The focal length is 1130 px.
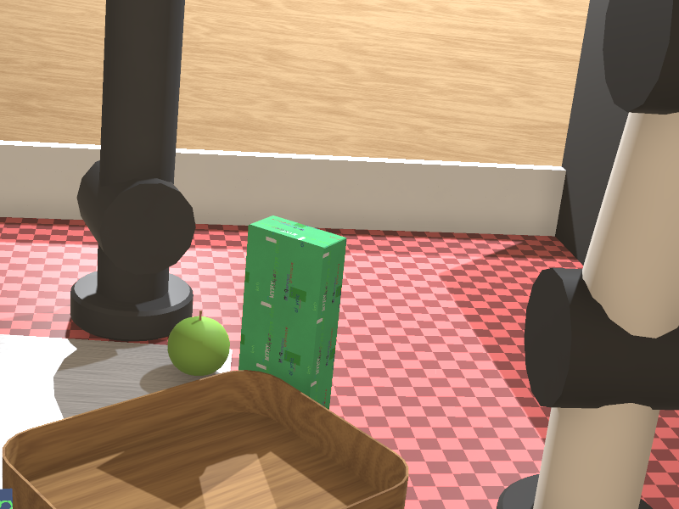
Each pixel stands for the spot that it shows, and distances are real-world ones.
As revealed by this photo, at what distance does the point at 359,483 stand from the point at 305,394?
0.362 ft

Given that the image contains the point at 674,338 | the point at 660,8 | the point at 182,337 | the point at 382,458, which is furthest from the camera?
the point at 182,337

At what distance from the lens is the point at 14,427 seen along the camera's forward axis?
1.028m

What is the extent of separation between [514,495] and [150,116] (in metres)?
0.527

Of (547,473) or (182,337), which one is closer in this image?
(547,473)

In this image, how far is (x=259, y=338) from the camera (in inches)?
42.20

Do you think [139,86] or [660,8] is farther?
[139,86]

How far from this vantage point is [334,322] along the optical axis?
106.0 centimetres

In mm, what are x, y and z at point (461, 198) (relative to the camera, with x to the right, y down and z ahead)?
(176, -81, 1634)

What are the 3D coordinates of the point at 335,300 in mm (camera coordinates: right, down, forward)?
(-4, 43, 1050)

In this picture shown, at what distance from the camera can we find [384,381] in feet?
3.892

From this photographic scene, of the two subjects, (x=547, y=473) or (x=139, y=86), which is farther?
(x=139, y=86)

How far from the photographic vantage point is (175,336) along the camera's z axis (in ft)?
3.716

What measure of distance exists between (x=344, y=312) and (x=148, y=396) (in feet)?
1.253

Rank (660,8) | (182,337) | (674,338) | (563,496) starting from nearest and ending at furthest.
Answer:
(660,8)
(674,338)
(563,496)
(182,337)

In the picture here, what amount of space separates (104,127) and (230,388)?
1.019ft

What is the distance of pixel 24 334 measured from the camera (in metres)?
1.209

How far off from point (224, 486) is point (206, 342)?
19.8 centimetres

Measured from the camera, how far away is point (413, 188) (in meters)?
1.617

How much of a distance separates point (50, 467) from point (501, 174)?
873mm

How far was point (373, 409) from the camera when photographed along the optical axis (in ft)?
3.697

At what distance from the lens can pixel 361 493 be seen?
3.195ft

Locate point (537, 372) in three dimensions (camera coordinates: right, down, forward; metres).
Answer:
(0.152, 0.091, 0.869)
